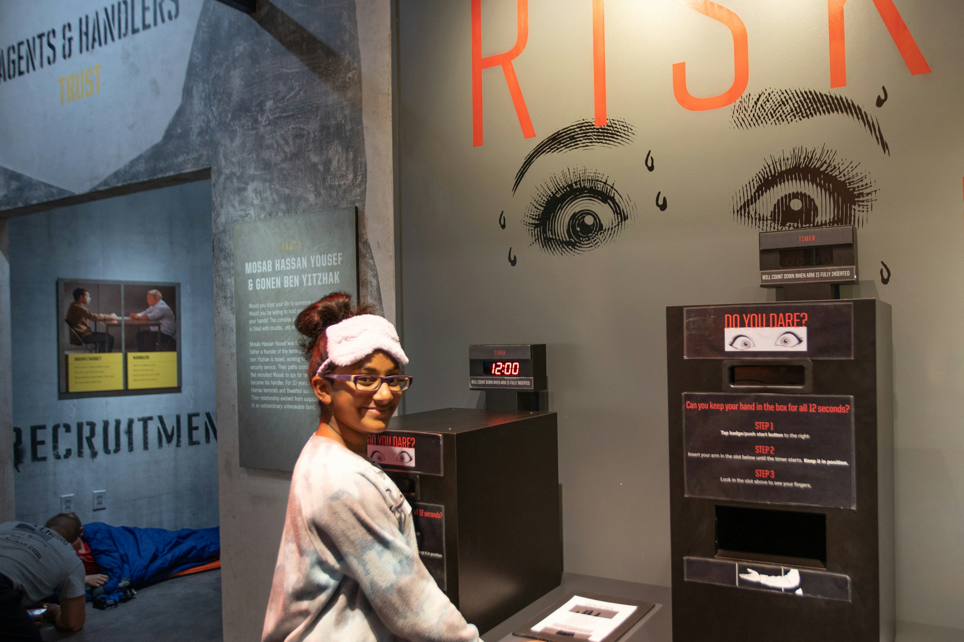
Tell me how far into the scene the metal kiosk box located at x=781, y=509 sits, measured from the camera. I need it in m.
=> 1.4 m
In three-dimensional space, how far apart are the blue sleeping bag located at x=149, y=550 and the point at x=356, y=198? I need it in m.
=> 2.6 m
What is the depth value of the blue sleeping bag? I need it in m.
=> 4.0 m
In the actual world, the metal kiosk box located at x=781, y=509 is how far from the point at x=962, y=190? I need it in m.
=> 0.7 m
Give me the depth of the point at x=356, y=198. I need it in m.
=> 2.3 m
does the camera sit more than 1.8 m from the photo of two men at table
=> yes
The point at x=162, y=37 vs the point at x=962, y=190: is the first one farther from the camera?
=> yes
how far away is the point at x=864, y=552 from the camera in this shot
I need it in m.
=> 1.3 m
